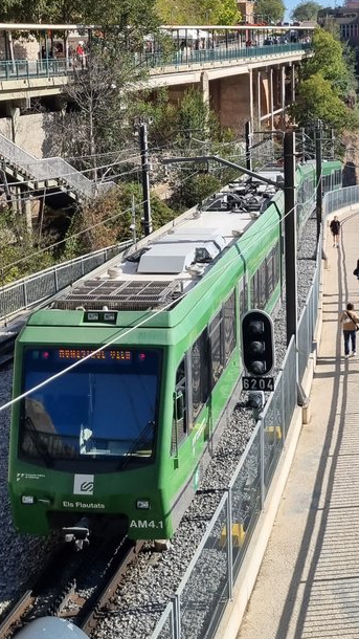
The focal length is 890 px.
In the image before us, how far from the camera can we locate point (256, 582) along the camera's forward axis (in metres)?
10.2

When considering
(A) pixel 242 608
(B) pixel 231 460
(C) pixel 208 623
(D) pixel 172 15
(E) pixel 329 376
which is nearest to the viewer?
(C) pixel 208 623

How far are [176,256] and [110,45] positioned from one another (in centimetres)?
2358

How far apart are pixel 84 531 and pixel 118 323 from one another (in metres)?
2.16

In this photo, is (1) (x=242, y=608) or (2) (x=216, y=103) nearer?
(1) (x=242, y=608)

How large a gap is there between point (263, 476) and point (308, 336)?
5939 mm

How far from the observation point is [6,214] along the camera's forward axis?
85.6 feet

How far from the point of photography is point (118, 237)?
28.2 meters

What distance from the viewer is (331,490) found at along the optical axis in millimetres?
12283

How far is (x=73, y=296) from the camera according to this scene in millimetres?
10988

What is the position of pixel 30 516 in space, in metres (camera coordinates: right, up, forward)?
(-1.54, -2.03, 9.73)

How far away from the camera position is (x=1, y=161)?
26.6 m

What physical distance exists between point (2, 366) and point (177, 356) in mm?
8382

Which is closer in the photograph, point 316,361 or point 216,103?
point 316,361

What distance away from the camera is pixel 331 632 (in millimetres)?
9134

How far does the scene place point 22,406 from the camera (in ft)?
31.7

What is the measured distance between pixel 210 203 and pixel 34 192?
37.5 ft

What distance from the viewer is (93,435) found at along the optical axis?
9.47 metres

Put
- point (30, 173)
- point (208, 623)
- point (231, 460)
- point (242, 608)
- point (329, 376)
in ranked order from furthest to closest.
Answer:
point (30, 173), point (329, 376), point (231, 460), point (242, 608), point (208, 623)

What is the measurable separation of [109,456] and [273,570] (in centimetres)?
252

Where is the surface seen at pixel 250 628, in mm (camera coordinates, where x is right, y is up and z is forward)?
(724, -3063, 9310)

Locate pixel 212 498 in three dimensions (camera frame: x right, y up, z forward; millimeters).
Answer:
(432, -2227, 11569)

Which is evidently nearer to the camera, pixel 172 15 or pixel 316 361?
pixel 316 361
